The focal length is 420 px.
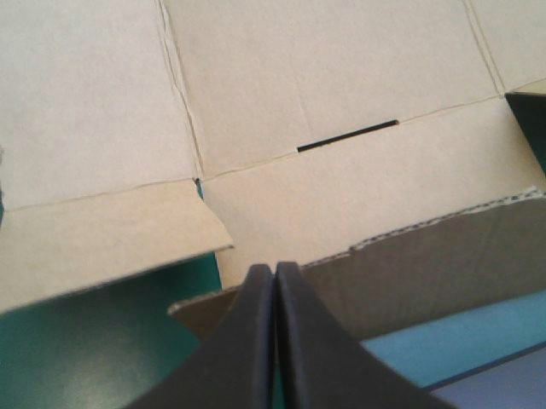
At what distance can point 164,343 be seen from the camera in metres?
0.201

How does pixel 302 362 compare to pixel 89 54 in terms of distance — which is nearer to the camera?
pixel 302 362

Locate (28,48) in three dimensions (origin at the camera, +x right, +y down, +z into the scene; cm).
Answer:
(-14.6, -8.2, 25.8)

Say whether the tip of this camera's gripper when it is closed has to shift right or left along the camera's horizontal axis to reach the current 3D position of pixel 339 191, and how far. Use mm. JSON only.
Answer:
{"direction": "right", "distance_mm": 36}

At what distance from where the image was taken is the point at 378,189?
225 millimetres

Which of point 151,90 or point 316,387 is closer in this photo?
point 316,387

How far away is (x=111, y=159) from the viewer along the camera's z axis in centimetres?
23.3

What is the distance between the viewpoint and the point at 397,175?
0.228 meters

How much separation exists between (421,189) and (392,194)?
0.015 meters

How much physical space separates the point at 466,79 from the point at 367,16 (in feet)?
0.232

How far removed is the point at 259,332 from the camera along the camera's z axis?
82 millimetres

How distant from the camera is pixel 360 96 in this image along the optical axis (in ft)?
0.803

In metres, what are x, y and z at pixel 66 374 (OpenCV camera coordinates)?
(-0.094, 0.088, 0.197)

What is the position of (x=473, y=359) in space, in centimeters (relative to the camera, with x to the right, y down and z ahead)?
(9.5, 8.2, 19.7)

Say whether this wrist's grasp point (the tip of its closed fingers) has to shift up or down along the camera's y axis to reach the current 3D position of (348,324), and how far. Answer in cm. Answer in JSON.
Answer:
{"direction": "down", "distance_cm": 3.3}

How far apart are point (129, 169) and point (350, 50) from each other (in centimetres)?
14.7

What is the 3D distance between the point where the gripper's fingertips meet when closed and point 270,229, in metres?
0.099

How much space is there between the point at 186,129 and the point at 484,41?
0.607 feet

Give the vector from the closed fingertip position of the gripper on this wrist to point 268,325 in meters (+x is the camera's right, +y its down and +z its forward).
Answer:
(-0.002, -0.002, -0.033)

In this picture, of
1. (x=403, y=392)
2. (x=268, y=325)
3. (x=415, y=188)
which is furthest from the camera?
(x=415, y=188)

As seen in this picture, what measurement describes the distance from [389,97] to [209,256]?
0.444 ft

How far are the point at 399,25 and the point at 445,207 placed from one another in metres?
0.118

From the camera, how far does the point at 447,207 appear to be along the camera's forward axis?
0.221 meters

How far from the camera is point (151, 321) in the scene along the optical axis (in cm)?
20.4

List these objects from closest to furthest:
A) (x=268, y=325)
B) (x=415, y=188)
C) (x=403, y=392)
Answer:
1. (x=403, y=392)
2. (x=268, y=325)
3. (x=415, y=188)

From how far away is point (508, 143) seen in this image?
0.233 m

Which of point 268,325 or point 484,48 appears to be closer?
point 268,325
